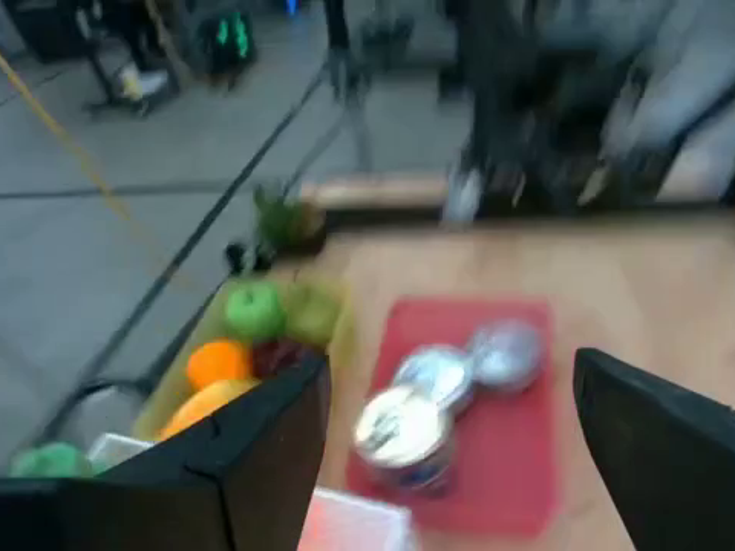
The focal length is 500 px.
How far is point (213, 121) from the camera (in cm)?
353.0
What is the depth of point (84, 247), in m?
2.63
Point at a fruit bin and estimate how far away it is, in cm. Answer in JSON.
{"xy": [173, 391], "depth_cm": 53.5}
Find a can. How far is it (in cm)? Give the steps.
Pixel: (401, 435)
Opposite edges: (399, 487), (409, 385)
Size in pixels = sqrt((409 - 399)^2 + (487 - 385)^2) = 102 px
Real size: about 8.8 cm
Depth = focal length * real size / size in pixels = 500 * 8.8 / 102 = 43.1 cm
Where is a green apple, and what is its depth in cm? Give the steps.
Pixel: (254, 311)
Opposite edges: (254, 282), (254, 342)
Size in pixels = 342 - 282 = 60 px
Real size: about 7.5 cm
Depth = focal length * real size / size in pixels = 500 * 7.5 / 60 = 62.5 cm
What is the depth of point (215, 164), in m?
3.02
